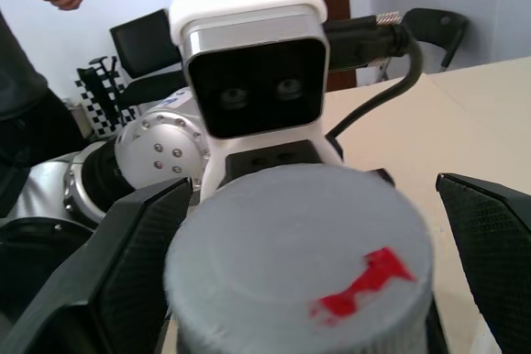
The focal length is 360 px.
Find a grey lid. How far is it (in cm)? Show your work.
Location: (282, 238)
Edge pixels: (166, 272), (431, 270)
Apparent size = sqrt((431 - 166)^2 + (272 - 270)^2) = 265 px
Physical size ≈ 4.6 cm
Distance from the camera = focal length * physical size / apparent size = 360 * 4.6 / 265 = 6.2 cm
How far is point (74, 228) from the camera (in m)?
0.249
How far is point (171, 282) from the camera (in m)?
0.063
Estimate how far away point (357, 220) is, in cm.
6.7
